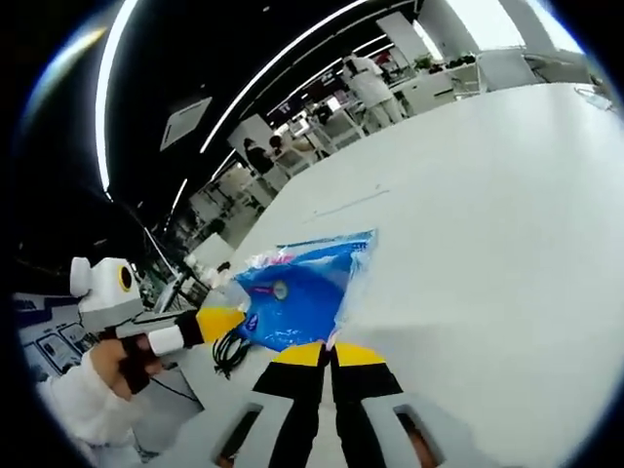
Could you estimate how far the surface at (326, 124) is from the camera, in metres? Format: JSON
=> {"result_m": 2.32}
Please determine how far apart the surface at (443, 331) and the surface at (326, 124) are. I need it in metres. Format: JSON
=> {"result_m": 2.70}
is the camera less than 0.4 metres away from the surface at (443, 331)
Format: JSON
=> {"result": true}
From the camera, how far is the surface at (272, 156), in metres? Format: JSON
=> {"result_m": 2.80}
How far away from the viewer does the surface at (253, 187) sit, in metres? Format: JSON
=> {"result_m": 4.09}
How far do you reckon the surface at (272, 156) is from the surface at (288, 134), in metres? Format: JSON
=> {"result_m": 1.00}
